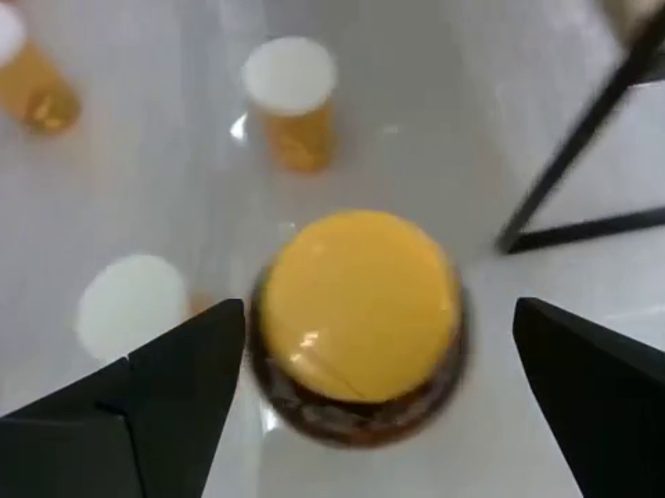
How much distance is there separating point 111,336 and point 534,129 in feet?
0.88

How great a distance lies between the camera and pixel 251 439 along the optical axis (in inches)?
9.07

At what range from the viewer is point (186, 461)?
77 millimetres

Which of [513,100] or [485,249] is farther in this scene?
[513,100]

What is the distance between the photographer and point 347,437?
5.13 inches

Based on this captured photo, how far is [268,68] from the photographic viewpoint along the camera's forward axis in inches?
9.04

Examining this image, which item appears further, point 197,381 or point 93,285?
point 93,285

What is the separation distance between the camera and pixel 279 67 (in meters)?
0.23

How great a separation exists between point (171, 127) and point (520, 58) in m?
0.24

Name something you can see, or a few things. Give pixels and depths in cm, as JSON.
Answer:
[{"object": "yellow cap", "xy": [358, 321], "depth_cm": 11.5}]

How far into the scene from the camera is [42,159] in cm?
30.0

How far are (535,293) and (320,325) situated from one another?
17.8 cm

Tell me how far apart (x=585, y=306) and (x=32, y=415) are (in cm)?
25.9

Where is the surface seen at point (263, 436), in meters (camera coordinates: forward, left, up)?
(0.230, 0.035, -0.096)

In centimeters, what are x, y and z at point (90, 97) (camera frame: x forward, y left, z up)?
(31.7, 16.9, 10.6)

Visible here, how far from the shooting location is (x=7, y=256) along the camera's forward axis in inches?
10.82

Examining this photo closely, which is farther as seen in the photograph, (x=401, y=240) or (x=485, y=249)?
(x=485, y=249)

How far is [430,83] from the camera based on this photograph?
0.999 ft
